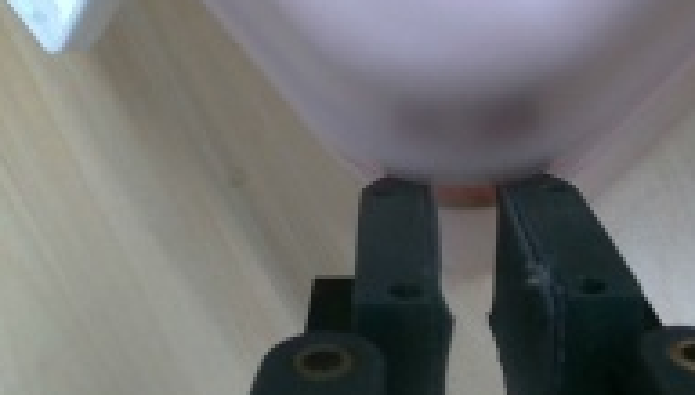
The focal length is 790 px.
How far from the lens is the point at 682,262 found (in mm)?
221

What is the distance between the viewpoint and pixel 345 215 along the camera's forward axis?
9.52 inches

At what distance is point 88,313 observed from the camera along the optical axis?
0.252m

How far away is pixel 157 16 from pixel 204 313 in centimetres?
10.1

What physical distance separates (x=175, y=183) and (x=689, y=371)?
0.207 m

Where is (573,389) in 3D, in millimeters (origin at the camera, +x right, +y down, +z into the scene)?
(23, 19, 77)

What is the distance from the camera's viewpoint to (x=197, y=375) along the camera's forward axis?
0.241 meters

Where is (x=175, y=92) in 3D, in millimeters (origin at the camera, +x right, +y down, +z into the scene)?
(-56, -35, 262)

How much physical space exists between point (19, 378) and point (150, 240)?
5.8 centimetres

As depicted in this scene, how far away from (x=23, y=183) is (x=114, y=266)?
1.74 inches

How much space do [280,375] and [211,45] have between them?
0.681 ft

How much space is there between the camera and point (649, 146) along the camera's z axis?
229 mm

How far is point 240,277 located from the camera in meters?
0.245

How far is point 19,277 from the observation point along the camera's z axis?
0.849ft

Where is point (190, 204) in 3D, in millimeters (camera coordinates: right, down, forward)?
(-49, 2, 253)

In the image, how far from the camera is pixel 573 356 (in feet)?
0.251

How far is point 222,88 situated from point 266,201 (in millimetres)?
41

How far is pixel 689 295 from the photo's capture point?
21.9 cm
